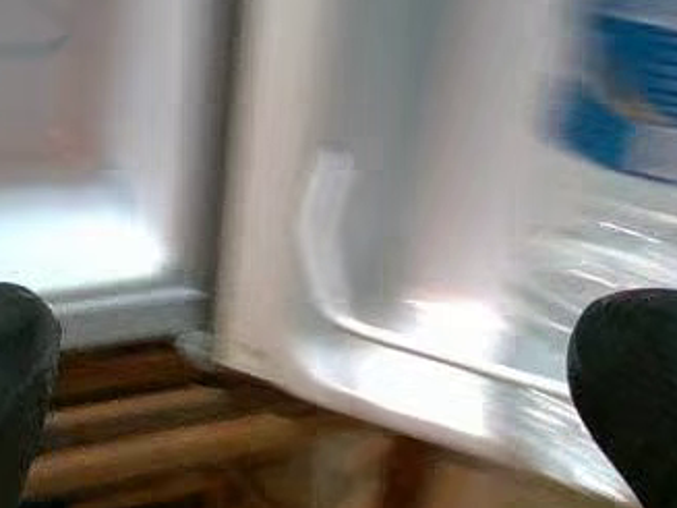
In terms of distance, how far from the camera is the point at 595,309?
0.100 meters

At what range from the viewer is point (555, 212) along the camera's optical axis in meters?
0.220

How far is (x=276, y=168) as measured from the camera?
29.8 cm

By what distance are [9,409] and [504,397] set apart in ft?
0.615

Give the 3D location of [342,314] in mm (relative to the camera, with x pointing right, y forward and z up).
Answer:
(1, 261, -19)

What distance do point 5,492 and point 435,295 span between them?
0.691ft

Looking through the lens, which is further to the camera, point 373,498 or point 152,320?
point 373,498

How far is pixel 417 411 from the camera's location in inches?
10.01

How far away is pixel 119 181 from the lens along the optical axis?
1.489ft

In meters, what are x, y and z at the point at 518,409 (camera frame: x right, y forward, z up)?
(0.050, 0.241, -0.044)

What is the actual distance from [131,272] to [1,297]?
1.027 feet

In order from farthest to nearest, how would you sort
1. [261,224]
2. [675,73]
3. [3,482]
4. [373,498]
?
[373,498] > [261,224] > [675,73] > [3,482]

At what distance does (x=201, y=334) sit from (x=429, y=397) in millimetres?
158

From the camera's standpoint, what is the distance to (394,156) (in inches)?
10.51

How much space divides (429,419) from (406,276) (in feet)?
0.159

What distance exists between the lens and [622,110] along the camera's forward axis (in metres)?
0.188

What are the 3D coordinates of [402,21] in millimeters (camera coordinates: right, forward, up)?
(18, 253, 69)

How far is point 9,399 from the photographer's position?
0.251ft

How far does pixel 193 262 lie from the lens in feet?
1.264

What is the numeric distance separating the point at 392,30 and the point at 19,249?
241mm

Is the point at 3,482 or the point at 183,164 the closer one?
the point at 3,482

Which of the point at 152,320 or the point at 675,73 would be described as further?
the point at 152,320

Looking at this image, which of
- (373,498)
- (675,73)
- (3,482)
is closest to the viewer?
(3,482)
